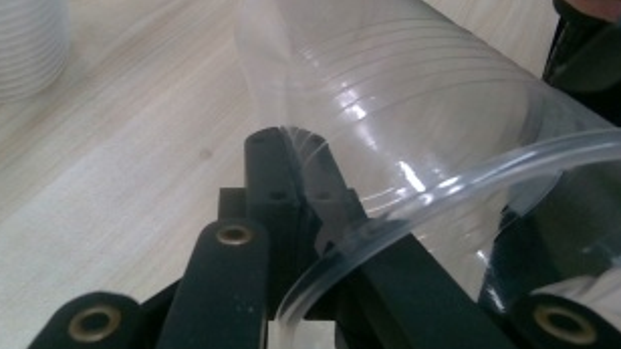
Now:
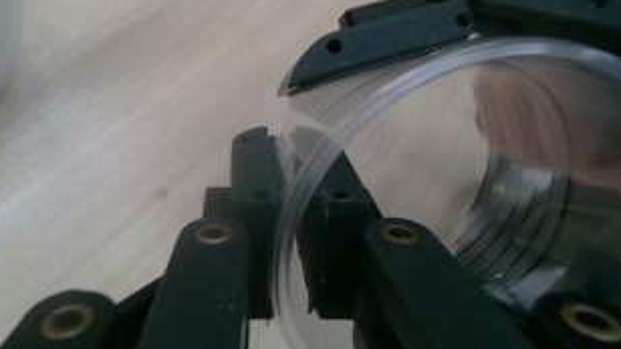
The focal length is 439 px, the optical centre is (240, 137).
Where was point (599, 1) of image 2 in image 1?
moved
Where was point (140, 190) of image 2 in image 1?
[186, 152]
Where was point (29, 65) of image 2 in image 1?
[78, 56]
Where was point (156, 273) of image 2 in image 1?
[209, 222]
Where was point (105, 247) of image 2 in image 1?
[161, 201]
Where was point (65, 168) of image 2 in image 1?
[118, 137]
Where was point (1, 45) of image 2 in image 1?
[52, 31]
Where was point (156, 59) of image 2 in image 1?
[187, 41]
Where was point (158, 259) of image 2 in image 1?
[209, 209]
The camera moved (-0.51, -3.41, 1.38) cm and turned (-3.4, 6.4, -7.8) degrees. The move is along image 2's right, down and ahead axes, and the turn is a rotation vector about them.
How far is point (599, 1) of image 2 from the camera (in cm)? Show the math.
In image 1: it moved, so can't triangulate
Depth ≈ 7.8 cm
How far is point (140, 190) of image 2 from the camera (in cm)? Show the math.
In image 1: (186, 152)
Lens distortion: small
Without the rotation = (186, 152) rotated by (3.4, -6.4, 7.8) degrees = (136, 115)
Disparity in y = 115 - 190 = -75 px
Pixels from centre = 115 - 137 = -22 px
Depth = (focal length * move down - pixels from centre * move ahead) / disparity = (439 * (-3.41) - (-22) * 1.38) / (-75) = (-1496.99 - (-30.36)) / (-75) = -1466.63 / (-75) = 19.6 cm
